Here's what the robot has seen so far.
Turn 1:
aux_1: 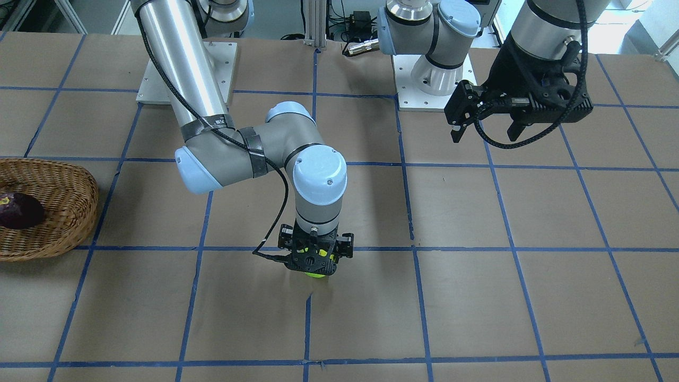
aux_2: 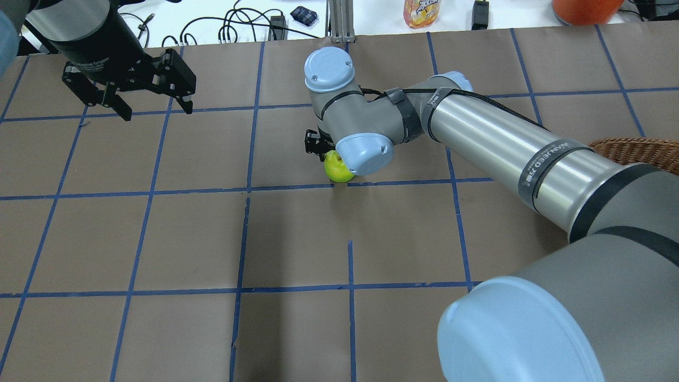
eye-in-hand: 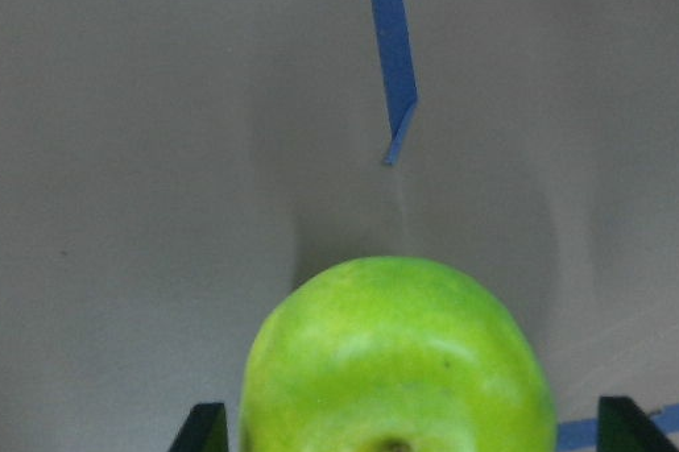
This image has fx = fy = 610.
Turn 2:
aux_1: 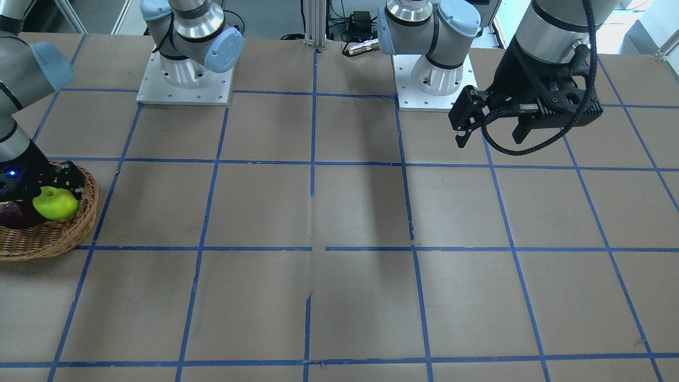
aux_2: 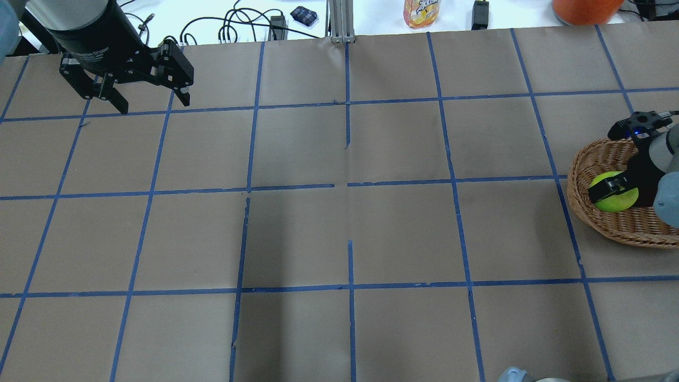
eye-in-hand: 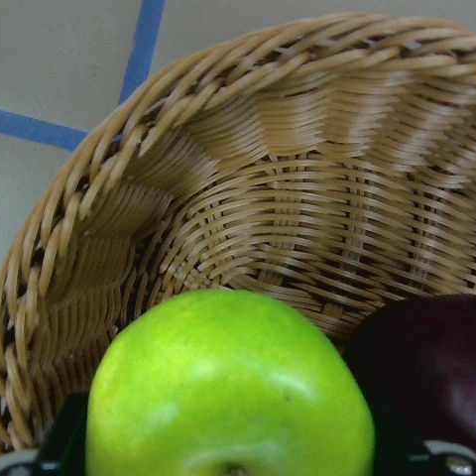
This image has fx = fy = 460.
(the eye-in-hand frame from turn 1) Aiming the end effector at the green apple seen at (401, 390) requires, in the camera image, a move up.
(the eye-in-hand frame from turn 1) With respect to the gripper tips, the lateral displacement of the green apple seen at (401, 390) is 3 millimeters to the left.
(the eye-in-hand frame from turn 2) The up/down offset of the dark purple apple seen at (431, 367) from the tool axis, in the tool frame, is 15 millimeters up.
